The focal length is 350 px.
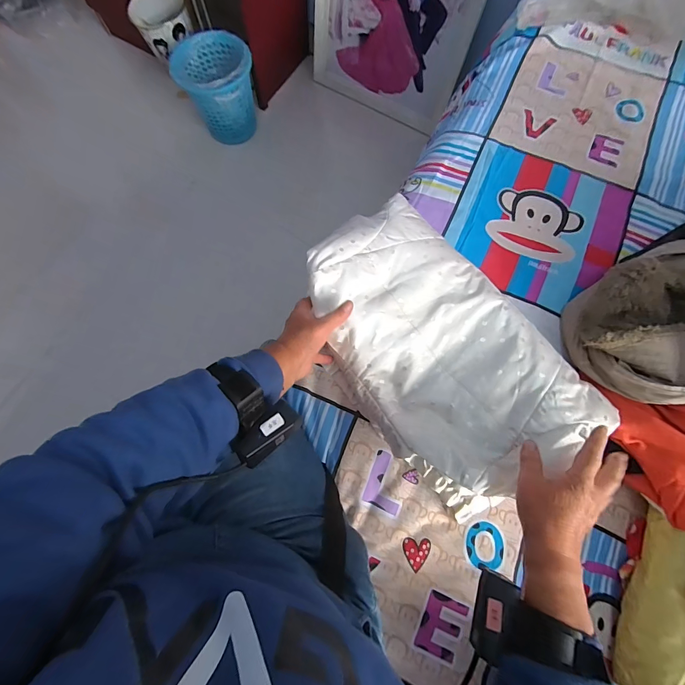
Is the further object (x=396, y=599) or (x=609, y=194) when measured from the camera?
(x=609, y=194)

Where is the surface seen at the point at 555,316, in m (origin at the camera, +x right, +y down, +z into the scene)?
(0.366, -0.044, 0.596)

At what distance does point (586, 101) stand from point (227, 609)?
100.4cm

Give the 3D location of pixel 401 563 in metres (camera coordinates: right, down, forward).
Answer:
(0.084, 0.315, 0.495)

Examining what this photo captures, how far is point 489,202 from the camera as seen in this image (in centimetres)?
65.2

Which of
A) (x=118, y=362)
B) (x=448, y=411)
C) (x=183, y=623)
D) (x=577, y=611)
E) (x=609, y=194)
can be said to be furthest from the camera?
(x=118, y=362)

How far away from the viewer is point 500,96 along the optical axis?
2.346ft

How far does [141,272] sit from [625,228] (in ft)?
6.136

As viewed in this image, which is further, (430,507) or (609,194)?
(609,194)

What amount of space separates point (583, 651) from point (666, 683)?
0.263 meters

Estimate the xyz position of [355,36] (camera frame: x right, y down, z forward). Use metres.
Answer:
(0.046, -1.124, 1.275)

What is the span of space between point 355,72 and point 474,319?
1.339 m

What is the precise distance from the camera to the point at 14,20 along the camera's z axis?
166.7 cm

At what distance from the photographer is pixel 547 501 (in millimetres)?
364

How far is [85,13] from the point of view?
5.463 ft

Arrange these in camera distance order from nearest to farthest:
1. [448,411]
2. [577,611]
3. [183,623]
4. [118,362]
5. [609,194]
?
[183,623], [577,611], [448,411], [609,194], [118,362]

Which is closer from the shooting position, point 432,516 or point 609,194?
point 432,516

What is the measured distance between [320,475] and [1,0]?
2.657m

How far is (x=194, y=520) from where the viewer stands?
459 mm

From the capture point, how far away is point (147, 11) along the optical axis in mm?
1325

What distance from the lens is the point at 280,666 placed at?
0.192 metres

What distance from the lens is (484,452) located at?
1.516 feet

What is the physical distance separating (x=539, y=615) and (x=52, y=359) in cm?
182.8
